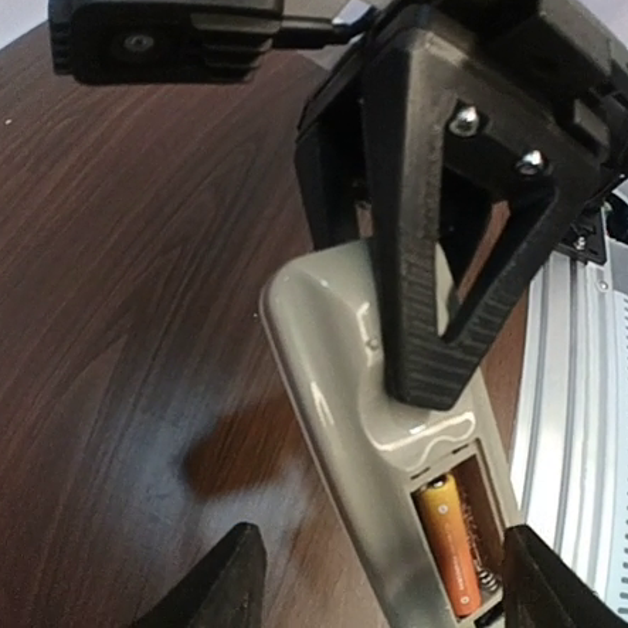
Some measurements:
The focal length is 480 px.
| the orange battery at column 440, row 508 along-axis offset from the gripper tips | 1.4 centimetres |
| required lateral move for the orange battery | right |
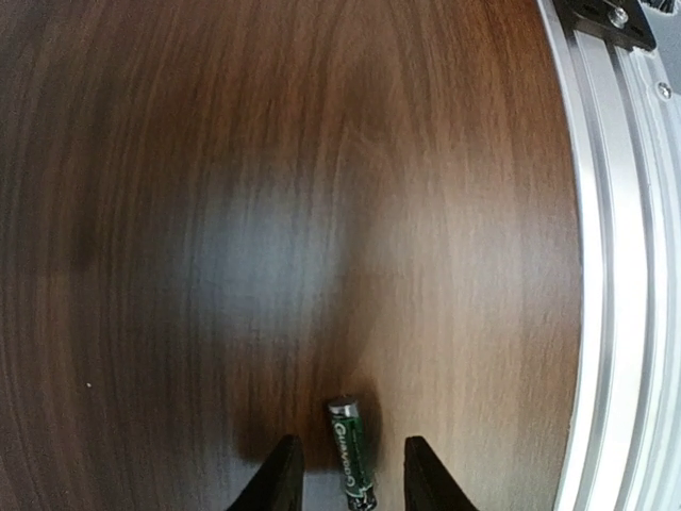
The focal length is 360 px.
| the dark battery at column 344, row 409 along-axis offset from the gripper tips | 1.7 centimetres |
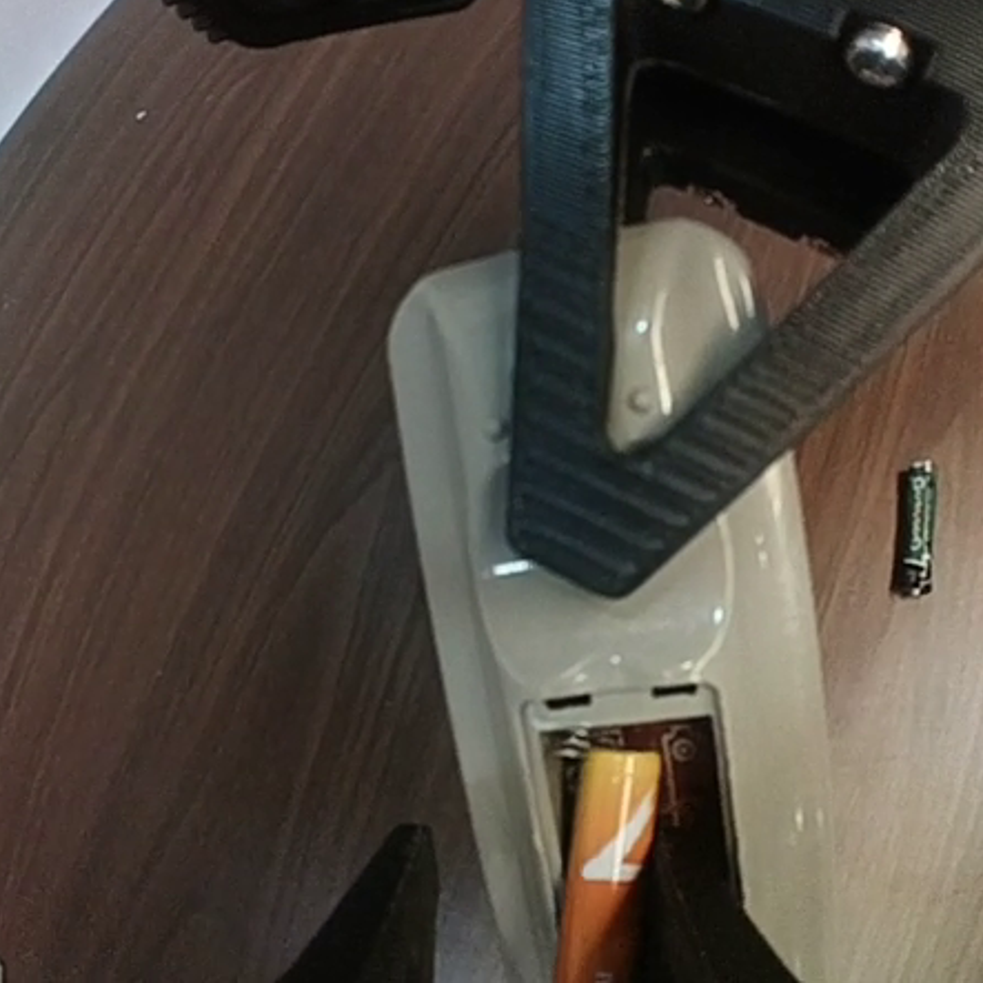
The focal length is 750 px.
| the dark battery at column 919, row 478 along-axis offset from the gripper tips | 13.6 centimetres |
